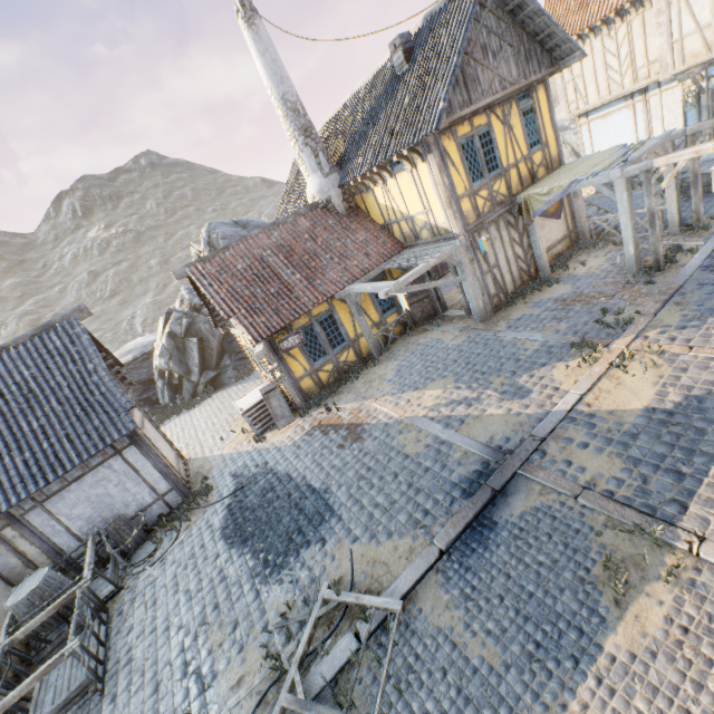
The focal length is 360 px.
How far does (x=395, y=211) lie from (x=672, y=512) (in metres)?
11.0

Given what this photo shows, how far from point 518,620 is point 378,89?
15.2 metres

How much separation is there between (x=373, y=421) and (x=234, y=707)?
244 inches

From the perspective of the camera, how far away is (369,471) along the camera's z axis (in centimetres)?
826

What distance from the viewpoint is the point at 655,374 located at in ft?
23.0

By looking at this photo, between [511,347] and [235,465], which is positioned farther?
[235,465]

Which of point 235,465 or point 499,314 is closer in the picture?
point 235,465

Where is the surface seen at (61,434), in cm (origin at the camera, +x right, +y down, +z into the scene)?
(-711, 187, 860)

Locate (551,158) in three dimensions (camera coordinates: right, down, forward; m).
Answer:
(6.81, -6.93, 12.49)

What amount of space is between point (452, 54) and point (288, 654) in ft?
43.4

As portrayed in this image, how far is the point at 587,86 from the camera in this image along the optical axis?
53.4 feet

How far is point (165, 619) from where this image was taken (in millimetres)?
7195

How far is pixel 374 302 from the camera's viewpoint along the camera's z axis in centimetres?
1327

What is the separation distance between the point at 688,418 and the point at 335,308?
9510mm

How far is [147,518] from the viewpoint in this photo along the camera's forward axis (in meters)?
10.1

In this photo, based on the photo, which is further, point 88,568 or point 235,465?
point 235,465

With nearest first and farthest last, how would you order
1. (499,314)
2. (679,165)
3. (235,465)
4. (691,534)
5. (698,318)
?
1. (691,534)
2. (698,318)
3. (679,165)
4. (235,465)
5. (499,314)

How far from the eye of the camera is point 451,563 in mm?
5641

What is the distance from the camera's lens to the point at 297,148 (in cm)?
1315

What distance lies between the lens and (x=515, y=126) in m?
11.5

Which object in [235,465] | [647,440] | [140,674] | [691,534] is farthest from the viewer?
[235,465]

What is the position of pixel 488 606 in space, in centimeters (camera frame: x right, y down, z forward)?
(181, 344, 492)

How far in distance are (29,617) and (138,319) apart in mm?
49179
